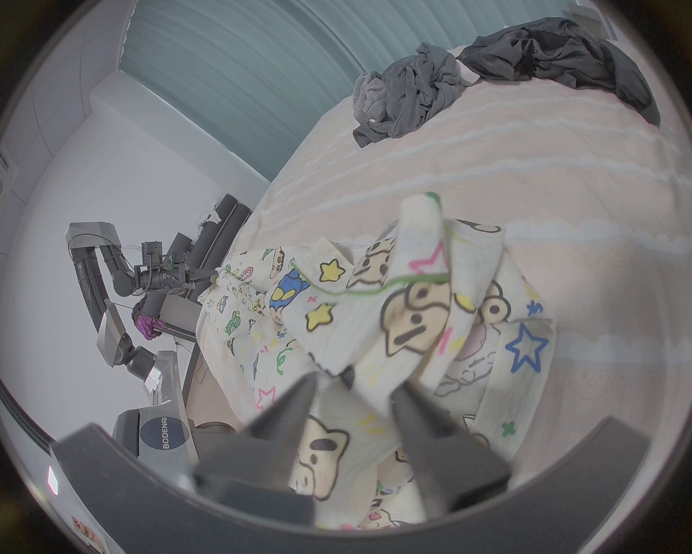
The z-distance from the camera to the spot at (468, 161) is 15.3 centimeters.
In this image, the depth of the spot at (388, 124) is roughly 25.3 centimeters.
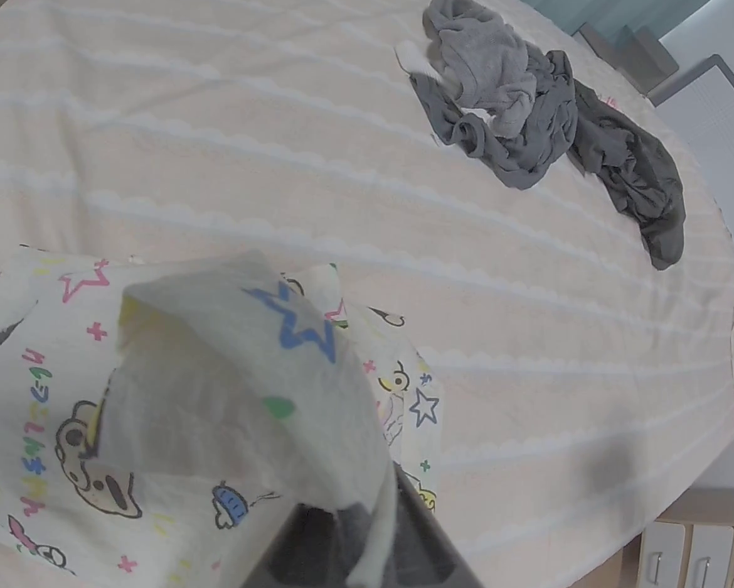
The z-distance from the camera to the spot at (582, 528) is 27.1 centimeters.
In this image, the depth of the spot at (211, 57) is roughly 25.7 centimeters.
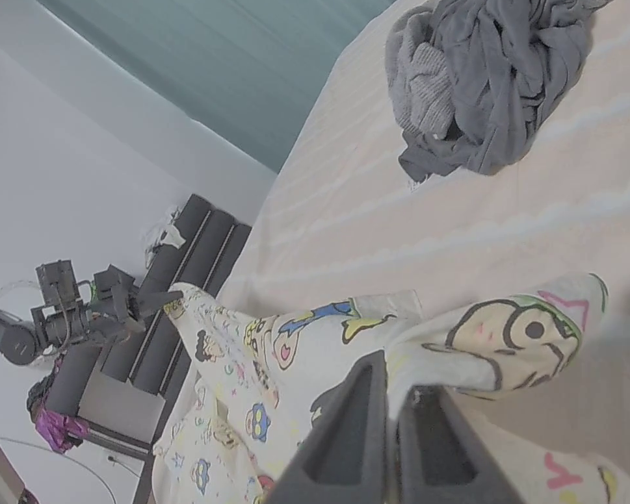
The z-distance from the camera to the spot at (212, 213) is 222.8 centimeters.
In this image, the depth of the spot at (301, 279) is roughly 46.1 centimeters.
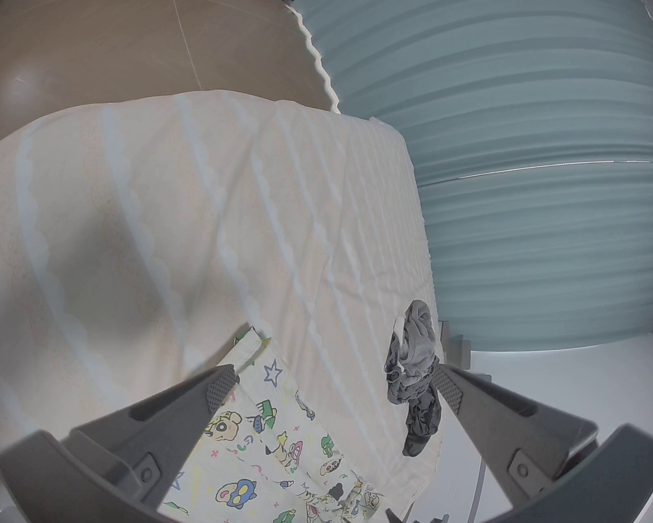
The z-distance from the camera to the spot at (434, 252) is 149.9 centimeters.
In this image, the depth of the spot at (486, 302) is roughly 145.2 centimeters.
